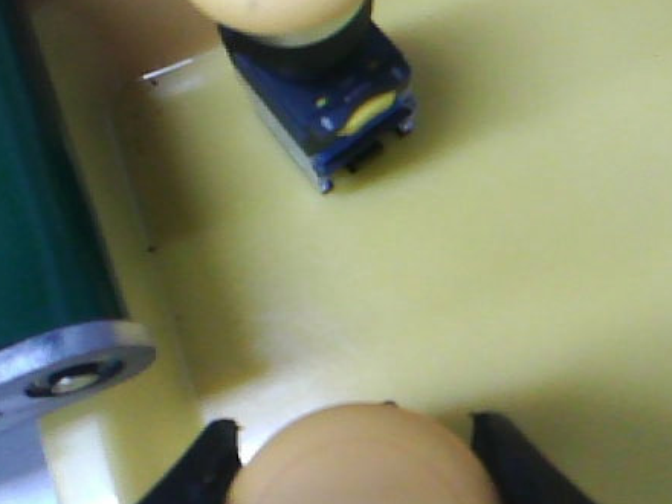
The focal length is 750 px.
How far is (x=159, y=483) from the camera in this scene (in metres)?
0.092

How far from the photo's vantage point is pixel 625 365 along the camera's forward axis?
17.7 centimetres

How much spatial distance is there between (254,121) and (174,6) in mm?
35

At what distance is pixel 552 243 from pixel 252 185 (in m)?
0.078

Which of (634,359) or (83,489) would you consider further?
(634,359)

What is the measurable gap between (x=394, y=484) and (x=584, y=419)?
3.85 inches

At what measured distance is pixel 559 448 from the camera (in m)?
0.173

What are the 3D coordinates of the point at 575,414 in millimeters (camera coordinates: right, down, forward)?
(56, 38, 175)

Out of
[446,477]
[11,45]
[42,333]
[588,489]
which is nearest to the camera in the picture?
[446,477]

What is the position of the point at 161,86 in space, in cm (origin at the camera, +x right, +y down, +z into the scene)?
(-4.8, -4.6, 21.0)

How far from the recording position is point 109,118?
0.206m

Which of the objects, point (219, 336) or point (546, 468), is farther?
point (219, 336)

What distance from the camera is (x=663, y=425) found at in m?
0.172

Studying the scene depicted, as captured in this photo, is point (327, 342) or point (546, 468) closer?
point (546, 468)

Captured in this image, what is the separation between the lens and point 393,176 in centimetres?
19.6

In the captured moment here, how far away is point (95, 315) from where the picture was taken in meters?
0.124

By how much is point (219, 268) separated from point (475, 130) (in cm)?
7.6

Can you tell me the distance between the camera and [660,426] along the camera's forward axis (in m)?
0.172

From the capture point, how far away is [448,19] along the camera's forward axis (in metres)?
0.208

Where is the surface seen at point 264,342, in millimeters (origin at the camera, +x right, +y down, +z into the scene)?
(-18, 23, 187)

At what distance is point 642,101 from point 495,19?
45mm

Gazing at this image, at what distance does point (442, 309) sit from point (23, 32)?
0.358 feet

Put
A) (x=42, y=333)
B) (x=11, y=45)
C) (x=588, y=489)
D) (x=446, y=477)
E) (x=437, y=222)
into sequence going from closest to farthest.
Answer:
(x=446, y=477) < (x=42, y=333) < (x=11, y=45) < (x=588, y=489) < (x=437, y=222)
